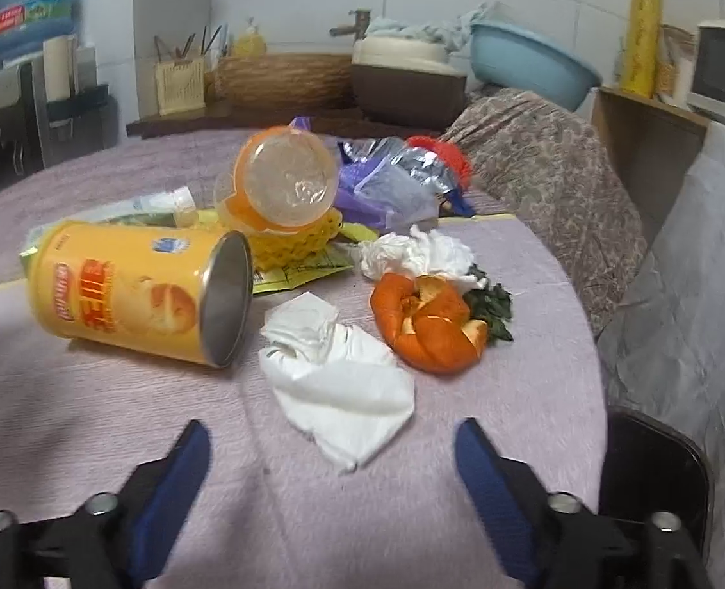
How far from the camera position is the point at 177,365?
19.0 centimetres

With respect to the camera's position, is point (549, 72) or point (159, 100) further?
point (159, 100)

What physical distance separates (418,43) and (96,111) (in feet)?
2.847

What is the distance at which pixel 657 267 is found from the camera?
0.583 meters

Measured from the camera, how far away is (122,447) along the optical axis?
14.4cm

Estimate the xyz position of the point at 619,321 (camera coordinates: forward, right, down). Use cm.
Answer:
(70.9, 54.7, 4.6)

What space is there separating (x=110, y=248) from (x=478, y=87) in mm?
968

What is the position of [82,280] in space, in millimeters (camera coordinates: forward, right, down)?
(154, -132, -9)

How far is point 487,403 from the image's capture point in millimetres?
189

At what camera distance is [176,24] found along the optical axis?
896mm

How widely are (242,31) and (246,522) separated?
1368 millimetres

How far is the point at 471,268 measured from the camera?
23.5 centimetres

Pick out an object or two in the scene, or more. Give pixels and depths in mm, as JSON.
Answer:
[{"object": "cloth-covered chair", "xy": [543, 177], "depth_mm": 741}, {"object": "dark bin", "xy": [652, 471], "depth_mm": 373}, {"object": "crumpled white napkin", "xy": [338, 381], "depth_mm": 159}, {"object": "orange-capped bottle", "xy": [280, 183], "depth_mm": 193}, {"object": "yellow chip can", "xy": [139, 295], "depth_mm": 153}]

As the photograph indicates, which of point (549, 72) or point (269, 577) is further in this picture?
point (549, 72)

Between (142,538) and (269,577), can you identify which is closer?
(142,538)

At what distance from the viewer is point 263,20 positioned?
1046mm

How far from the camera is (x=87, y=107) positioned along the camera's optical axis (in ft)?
2.447

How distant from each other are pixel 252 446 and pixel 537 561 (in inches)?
5.08
